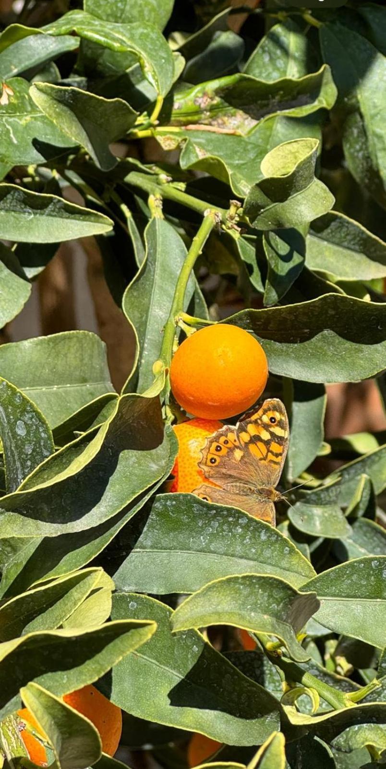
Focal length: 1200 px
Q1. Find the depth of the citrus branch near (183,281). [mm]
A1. 421 millimeters

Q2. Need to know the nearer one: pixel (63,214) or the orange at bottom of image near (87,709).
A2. the orange at bottom of image near (87,709)

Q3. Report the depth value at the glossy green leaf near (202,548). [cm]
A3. 38.1 centimeters

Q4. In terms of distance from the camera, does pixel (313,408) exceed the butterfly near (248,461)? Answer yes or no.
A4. yes

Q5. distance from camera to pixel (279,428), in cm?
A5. 41.3 centimeters

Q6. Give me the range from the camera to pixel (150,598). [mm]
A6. 376 millimeters

